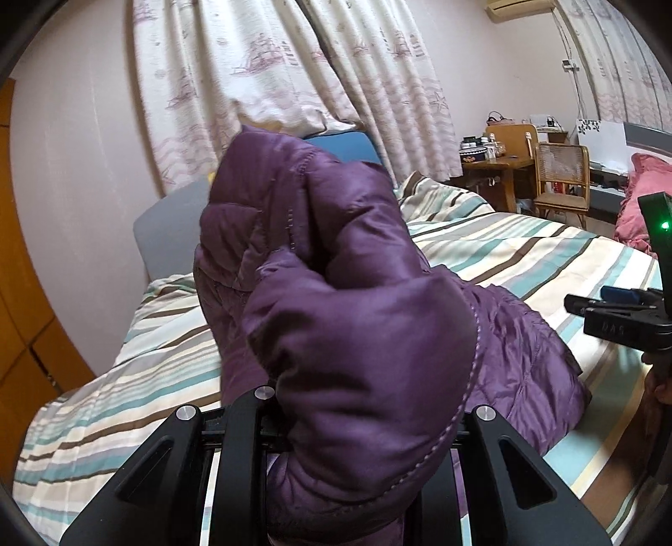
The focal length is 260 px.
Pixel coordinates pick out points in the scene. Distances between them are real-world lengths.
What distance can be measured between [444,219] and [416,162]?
2.136ft

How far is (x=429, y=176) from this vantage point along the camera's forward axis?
1378mm

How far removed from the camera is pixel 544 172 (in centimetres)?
119.1

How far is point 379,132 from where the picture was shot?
114.7cm

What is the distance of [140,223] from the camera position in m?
0.822

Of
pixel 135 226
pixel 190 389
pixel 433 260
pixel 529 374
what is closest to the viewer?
pixel 529 374

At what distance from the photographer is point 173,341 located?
1.540 ft

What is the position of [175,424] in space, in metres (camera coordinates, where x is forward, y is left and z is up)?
(0.058, 0.049, -0.043)

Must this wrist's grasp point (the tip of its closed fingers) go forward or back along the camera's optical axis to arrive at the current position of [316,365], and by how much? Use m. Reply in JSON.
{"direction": "back", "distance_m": 0.067}

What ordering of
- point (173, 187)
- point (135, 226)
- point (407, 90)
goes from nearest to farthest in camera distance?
1. point (135, 226)
2. point (173, 187)
3. point (407, 90)

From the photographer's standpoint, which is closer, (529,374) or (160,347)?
(529,374)

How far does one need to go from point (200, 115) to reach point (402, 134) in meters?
1.026

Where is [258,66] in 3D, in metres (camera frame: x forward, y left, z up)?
(0.832, 0.353, 0.971)

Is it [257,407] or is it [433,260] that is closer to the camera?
[257,407]

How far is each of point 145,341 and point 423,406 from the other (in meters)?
0.677

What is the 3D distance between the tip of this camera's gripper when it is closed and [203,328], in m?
0.454

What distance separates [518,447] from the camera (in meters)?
0.048

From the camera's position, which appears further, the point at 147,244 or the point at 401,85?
the point at 401,85

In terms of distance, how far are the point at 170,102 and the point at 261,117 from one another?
483 mm

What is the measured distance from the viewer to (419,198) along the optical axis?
956 mm

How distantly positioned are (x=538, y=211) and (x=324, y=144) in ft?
4.419

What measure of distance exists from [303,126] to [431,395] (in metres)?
1.210

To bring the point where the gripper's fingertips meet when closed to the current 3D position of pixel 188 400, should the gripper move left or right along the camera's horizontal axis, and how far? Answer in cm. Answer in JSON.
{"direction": "left", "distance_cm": 20.6}

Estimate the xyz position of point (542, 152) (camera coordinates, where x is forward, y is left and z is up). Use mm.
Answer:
(1147, -1350, 848)

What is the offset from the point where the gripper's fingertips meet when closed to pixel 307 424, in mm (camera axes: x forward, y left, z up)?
(-69, 8, -3)

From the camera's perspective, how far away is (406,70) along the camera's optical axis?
108.8cm

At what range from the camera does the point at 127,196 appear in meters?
0.940
